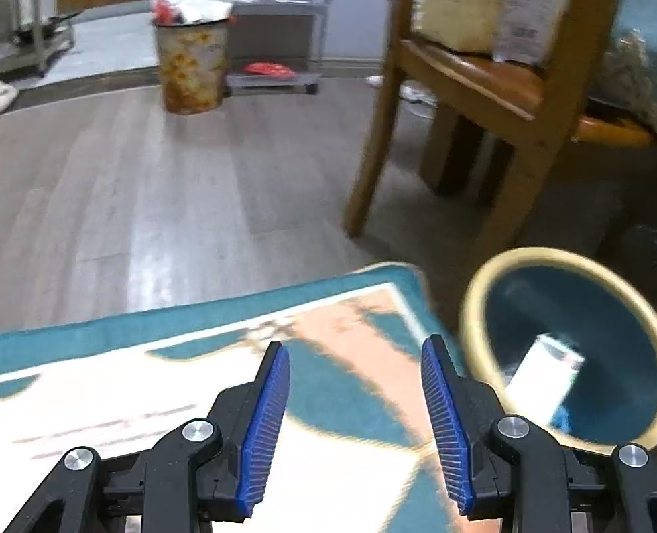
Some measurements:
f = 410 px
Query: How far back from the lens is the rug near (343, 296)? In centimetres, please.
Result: Depth: 38.9 cm.
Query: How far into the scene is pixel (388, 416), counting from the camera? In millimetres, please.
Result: Roughly 309 mm.
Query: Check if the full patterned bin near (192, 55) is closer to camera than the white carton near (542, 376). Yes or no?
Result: no
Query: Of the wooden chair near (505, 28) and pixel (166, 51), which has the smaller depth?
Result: The wooden chair near (505, 28) is the nearer one.
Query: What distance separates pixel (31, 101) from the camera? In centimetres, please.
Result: 121.8 cm or so.
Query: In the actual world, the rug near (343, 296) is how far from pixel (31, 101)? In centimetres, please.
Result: I get 160.2 cm.
